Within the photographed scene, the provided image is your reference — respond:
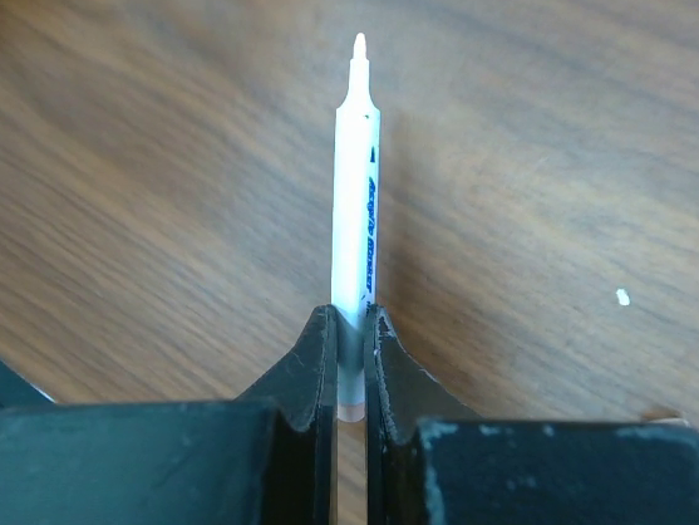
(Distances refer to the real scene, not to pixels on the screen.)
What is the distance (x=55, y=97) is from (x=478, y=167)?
175 mm

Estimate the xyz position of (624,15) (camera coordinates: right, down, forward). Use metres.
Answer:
(0.089, -0.080, 0.156)

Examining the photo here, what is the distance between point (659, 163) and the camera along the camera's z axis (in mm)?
156

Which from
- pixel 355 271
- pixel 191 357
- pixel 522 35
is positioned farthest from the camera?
pixel 191 357

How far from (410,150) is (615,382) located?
10.4 cm

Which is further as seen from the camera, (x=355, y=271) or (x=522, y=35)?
(x=522, y=35)

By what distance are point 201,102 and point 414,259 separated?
0.102 m

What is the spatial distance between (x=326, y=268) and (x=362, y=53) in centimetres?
7.5

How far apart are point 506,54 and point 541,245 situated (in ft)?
0.215

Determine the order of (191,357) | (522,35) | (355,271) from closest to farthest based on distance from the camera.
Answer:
(355,271)
(522,35)
(191,357)

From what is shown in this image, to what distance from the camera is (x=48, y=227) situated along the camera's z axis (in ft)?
0.685

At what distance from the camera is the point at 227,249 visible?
190 mm

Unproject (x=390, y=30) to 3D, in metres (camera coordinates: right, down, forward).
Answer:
(0.015, -0.082, 0.173)

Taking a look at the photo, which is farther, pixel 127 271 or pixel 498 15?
pixel 127 271

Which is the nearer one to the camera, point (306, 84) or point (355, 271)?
point (355, 271)

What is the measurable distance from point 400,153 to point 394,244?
1.26 inches

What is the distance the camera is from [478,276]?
0.558ft

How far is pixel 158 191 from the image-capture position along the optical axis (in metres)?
0.196

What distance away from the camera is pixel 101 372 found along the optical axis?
0.675 ft

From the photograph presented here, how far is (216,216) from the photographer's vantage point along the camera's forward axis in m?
0.191

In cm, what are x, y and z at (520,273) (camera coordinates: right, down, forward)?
(5.8, 0.4, 16.7)

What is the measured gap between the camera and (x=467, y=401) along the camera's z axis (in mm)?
173

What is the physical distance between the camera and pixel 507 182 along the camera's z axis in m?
0.167
